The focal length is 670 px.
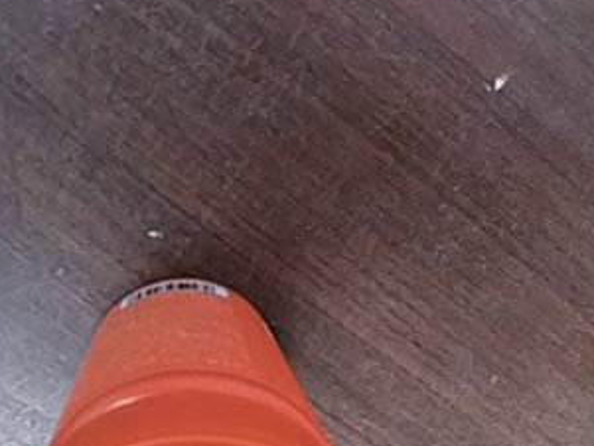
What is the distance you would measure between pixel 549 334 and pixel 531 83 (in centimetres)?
8.0

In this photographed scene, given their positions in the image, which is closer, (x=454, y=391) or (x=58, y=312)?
(x=58, y=312)

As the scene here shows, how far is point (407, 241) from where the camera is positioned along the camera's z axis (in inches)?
7.76

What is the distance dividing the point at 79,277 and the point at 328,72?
91 millimetres

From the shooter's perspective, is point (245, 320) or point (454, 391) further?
point (454, 391)

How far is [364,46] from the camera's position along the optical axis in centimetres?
18.9

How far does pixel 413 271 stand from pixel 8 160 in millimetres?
121

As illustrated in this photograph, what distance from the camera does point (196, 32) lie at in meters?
0.18

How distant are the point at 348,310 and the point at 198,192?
5.6 cm

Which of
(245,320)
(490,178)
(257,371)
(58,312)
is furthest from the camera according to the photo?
(490,178)

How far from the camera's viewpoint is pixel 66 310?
0.590 ft

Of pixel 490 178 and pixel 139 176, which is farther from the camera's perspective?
pixel 490 178

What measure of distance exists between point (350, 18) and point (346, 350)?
0.10 meters

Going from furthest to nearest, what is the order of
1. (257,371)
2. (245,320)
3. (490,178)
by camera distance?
(490,178), (245,320), (257,371)

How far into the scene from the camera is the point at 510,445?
21.3 cm

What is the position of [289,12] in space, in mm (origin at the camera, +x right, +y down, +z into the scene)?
(-1, -59, 183)

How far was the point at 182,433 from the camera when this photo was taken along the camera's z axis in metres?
0.08

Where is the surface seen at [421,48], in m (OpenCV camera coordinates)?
(0.038, -0.051, 0.192)

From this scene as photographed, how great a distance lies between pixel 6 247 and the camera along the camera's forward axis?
0.573 ft

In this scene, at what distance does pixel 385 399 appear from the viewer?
0.661ft

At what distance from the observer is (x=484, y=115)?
0.20 metres

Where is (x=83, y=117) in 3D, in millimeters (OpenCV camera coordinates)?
(-58, -29, 175)

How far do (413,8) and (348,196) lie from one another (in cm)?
5.9
